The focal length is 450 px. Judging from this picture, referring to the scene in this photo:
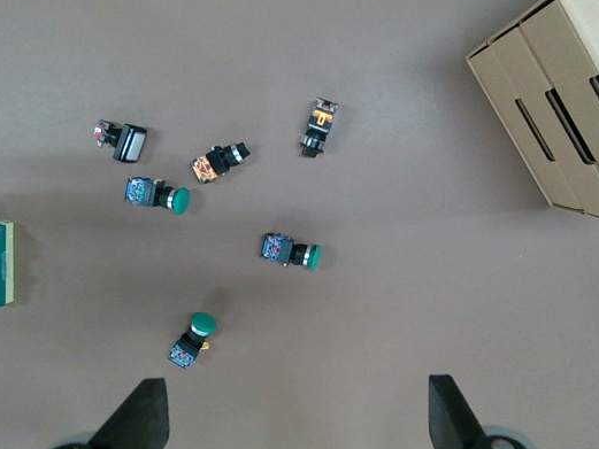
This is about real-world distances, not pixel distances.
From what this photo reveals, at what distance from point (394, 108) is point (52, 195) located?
498 millimetres

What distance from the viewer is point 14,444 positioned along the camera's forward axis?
72.3 centimetres

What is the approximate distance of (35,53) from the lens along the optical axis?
0.621 m

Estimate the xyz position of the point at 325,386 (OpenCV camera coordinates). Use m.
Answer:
(0.041, 0.245, 0.671)

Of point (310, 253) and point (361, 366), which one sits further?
point (361, 366)

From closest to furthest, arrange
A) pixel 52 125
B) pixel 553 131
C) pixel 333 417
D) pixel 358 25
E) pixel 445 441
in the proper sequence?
1. pixel 445 441
2. pixel 553 131
3. pixel 358 25
4. pixel 52 125
5. pixel 333 417

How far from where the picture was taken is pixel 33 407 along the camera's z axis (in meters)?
0.710

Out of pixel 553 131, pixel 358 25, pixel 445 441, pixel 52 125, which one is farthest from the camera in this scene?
pixel 52 125

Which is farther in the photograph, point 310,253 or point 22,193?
point 22,193

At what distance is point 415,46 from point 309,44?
0.141 m

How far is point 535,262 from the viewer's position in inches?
24.28

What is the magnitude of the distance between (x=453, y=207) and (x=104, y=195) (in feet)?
1.621

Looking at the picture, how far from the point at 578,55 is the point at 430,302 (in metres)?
0.384

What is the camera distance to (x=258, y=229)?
63.9 centimetres

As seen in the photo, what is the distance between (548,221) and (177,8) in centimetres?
58.7

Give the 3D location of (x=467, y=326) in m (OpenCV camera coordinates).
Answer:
(0.247, 0.151, 0.640)

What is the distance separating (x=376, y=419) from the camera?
2.210ft

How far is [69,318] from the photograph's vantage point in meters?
0.681

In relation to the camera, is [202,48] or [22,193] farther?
[22,193]

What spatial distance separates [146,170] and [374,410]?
1.601 ft

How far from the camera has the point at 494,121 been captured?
589 mm

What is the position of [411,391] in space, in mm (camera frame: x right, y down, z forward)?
(169, 252, 662)

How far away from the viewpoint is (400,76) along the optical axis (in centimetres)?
59.0
